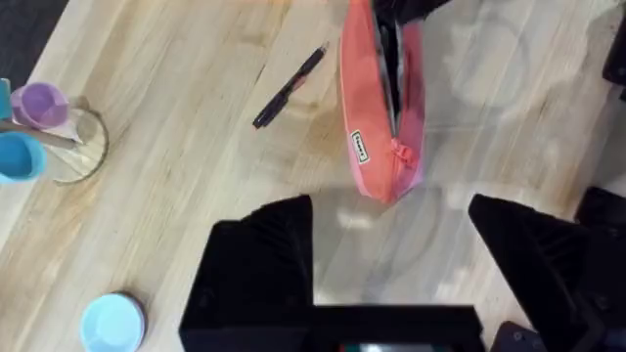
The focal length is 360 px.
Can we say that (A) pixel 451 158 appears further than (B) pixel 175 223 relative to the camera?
No

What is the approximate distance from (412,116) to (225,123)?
0.239 m

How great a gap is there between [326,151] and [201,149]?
163 millimetres

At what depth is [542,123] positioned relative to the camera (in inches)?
16.29

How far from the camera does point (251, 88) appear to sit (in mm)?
465

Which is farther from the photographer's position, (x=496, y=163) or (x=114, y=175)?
(x=114, y=175)

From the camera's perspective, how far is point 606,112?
0.406m

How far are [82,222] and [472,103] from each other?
52.0cm

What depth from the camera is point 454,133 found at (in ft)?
1.395

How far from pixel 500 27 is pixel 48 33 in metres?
1.825

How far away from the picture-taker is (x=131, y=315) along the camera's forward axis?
43.6 centimetres

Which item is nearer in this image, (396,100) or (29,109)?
(396,100)

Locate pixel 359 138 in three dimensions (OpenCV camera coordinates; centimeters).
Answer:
(5.2, -4.4, 37.7)

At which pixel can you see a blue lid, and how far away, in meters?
[111, 323], 0.440 meters

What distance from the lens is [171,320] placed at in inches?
17.29

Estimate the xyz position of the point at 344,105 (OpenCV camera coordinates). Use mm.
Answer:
(38, -81, 387)

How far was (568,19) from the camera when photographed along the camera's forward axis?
425mm

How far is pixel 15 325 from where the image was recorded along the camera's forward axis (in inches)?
18.31
